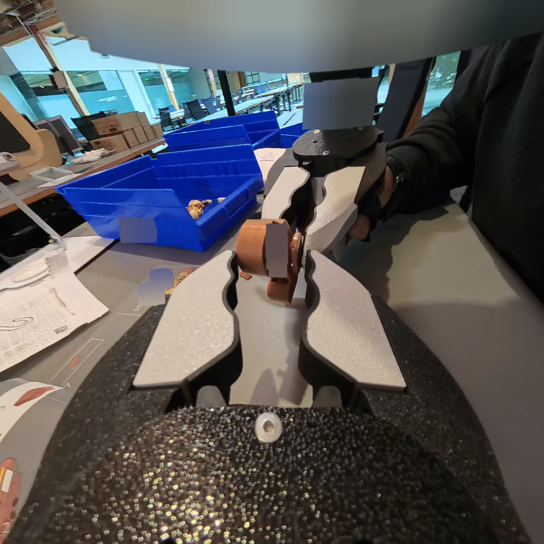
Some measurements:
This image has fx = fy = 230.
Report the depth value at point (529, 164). ~18.4 centimeters
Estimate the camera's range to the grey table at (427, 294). ~22.1 centimeters
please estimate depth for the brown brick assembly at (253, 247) ~11.8 centimeters
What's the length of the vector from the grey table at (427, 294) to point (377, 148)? ~14.3 centimeters
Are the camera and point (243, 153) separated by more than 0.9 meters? no
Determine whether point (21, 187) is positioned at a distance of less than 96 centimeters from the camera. no
